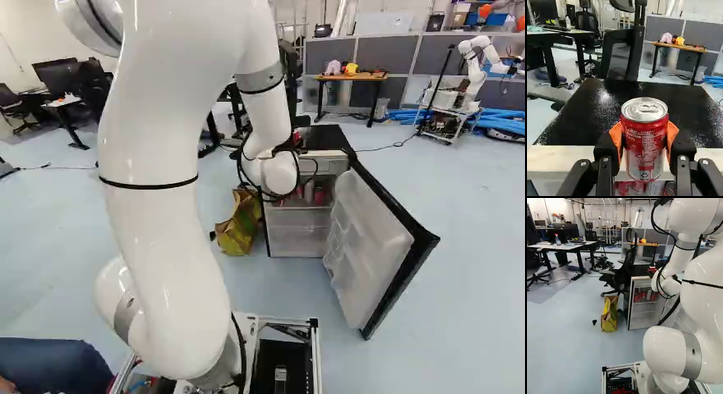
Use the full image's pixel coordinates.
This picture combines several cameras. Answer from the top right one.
A gripper closing on the upright red drink can seen at <646, 132> needs an opening of about four centimetres.
At its longest, the upright red drink can seen at <646, 132> measures roughly eleven centimetres.
